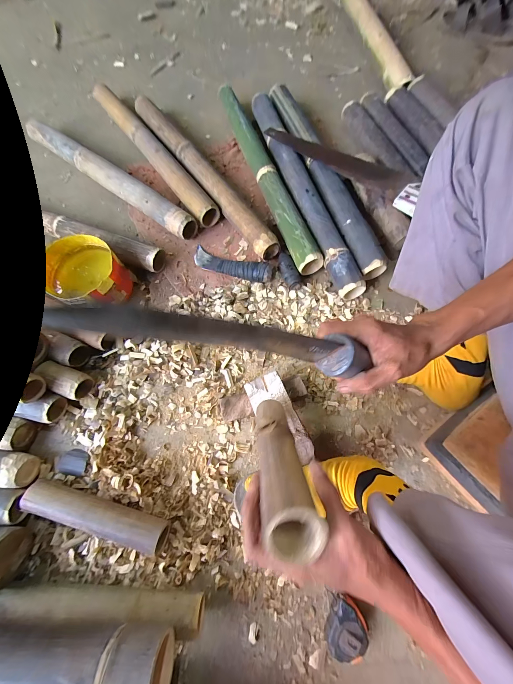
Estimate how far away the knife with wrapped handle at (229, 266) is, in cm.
61.1
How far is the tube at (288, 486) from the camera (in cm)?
31.6
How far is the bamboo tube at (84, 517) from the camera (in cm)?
43.2
